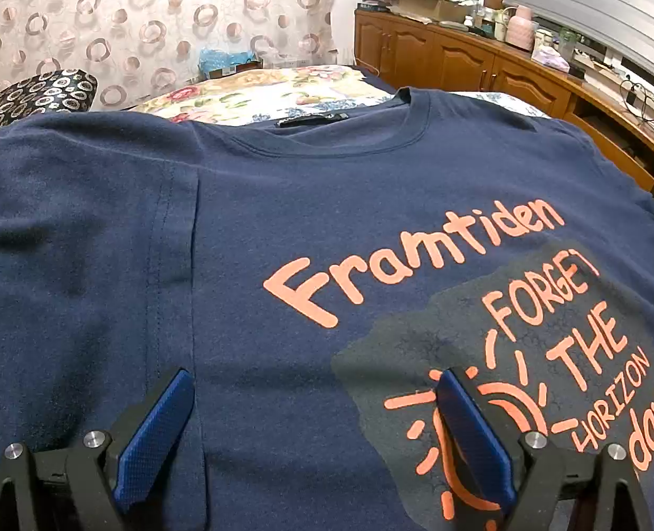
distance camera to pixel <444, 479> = 0.09 meters
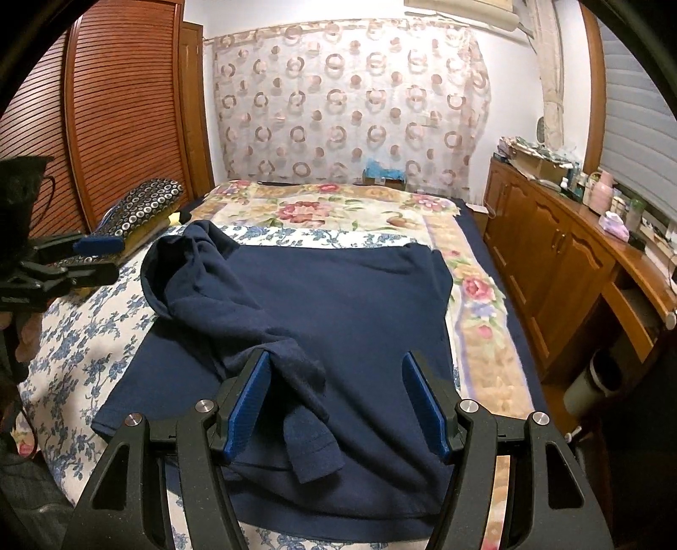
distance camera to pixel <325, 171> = 2.05 meters
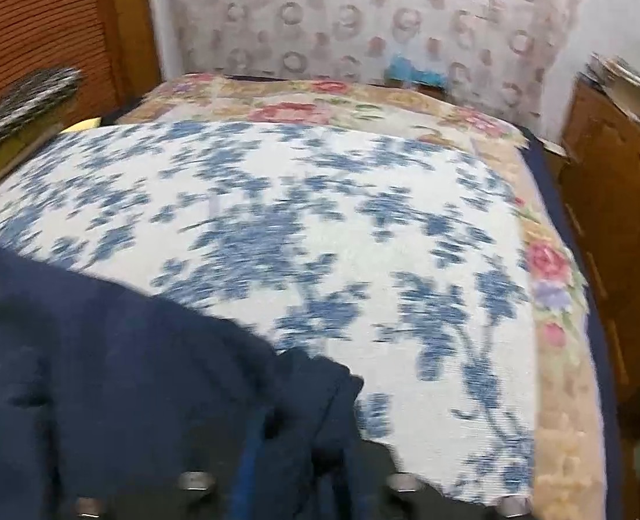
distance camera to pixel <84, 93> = 1.05 meters
